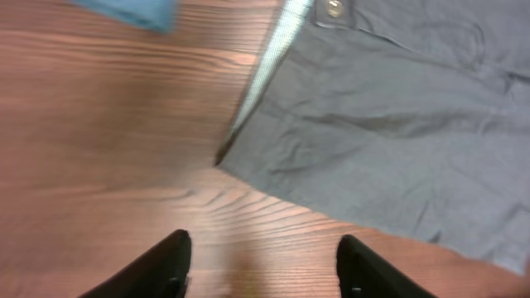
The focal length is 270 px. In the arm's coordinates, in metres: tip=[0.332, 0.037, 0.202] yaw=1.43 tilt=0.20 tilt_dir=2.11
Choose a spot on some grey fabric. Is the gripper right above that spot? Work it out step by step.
Grey fabric: pixel (383, 139)
Where the gripper would land: (234, 116)
Gap right in the picture ≈ 0.184 m
Gap up in the picture ≈ -0.031 m
Picture right, in the arm's axes = (cos(yaw), sin(yaw)) = (cos(1.43), sin(1.43)) = (0.140, 0.990)
Picture up, in the arm's axes = (-sin(yaw), cos(yaw)) = (-0.990, 0.140)
Move = gap right × picture right + gap up × picture up = 0.184 × (0.140, 0.990) + (-0.031) × (-0.990, 0.140) = (0.056, 0.178) m
New position = tip + move = (0.332, 0.037) + (0.056, 0.178) = (0.388, 0.215) m
Distance to move = √(0.056² + 0.178²) = 0.187 m
Lined up (within 0.02 m)? 0.187 ≥ 0.02, so no
